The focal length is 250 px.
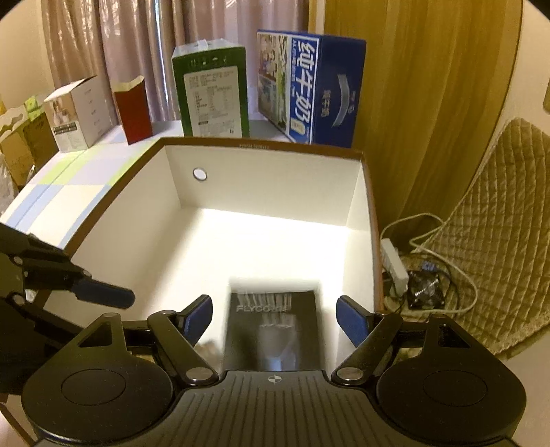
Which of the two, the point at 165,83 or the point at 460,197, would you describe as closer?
the point at 460,197

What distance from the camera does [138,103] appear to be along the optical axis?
0.461m

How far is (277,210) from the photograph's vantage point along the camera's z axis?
33.4 centimetres

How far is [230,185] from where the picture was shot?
0.318m

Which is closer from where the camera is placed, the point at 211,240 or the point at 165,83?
the point at 211,240

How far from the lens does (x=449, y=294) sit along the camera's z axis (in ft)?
1.852

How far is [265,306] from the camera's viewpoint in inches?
8.44

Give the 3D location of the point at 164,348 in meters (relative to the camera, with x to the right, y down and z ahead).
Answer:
(-0.033, 0.033, 0.067)

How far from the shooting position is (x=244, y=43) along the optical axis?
1.008 meters

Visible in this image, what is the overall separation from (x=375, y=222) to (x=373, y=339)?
5.33 inches

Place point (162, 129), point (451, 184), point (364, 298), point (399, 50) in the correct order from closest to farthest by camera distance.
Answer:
point (364, 298) → point (399, 50) → point (162, 129) → point (451, 184)

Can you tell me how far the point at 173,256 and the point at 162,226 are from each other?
0.048 metres

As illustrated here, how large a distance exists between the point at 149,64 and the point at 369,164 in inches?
52.42

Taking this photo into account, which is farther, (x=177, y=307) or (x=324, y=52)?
(x=324, y=52)

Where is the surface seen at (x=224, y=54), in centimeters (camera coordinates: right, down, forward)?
(-8.1, -30.1, 33.8)

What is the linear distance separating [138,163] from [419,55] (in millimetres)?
577

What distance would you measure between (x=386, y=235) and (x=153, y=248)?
682 mm

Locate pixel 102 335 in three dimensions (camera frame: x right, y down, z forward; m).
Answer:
(-0.059, 0.034, 0.070)

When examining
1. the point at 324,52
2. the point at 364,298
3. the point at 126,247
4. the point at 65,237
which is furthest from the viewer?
the point at 65,237

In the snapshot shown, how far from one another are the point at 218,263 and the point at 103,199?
15.0cm

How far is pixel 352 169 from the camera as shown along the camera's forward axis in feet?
0.875

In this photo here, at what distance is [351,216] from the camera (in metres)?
0.290

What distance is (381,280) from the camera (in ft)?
0.511
